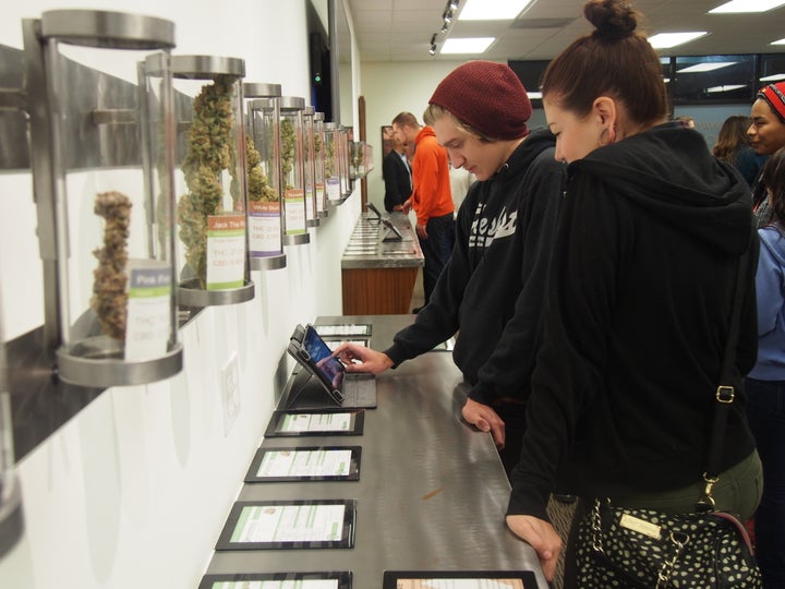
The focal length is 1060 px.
**Question:** Is the woman with maroon beanie at [488, 251] more than 1 m in width? True or false?
**Answer:** false

**Question:** is the glass display cylinder at [110, 196] thinner than 0.28 m across
True or false?
**Answer:** true

**Question:** Roughly how long would you say the hooded sweatshirt at [638, 323] is? Reply in plain English.
**Answer:** It's about 0.6 m long.

**Question:** What would you say the width of the stainless steel counter at [403, 482] is? Reply in plain English.
**Answer:** 0.6 m wide.

**Question:** Which is farther away in this picture, the hooded sweatshirt at [638, 323] or the person in background at [771, 380]? Reply in plain English.
**Answer:** That's the person in background.

